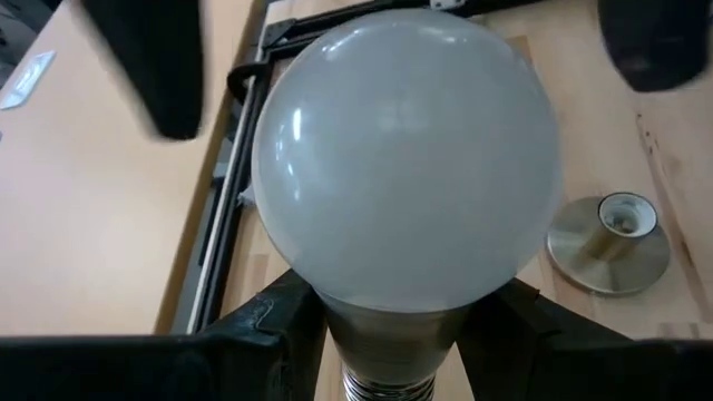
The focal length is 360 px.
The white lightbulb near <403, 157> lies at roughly 60 millimeters from the camera.
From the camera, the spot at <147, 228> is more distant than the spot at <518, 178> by 482 millimeters.
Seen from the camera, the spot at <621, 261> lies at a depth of 339 millimeters.
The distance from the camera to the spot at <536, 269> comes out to 363 millimeters.
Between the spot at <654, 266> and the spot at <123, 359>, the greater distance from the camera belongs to the spot at <654, 266>.
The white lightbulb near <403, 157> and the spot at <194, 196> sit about 551 millimeters from each other.
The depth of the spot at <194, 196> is 548 millimeters.
